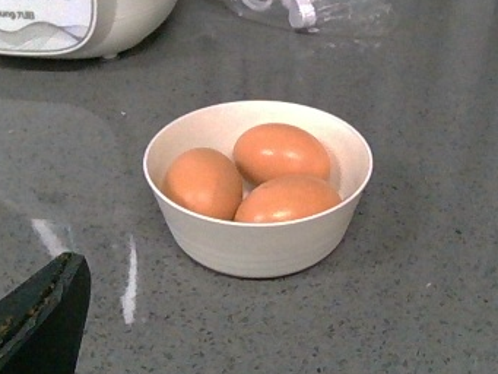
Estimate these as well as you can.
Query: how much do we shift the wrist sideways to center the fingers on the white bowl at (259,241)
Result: Left: 0.5 inches
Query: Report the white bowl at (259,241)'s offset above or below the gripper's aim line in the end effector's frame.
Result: Down: 4.0 inches
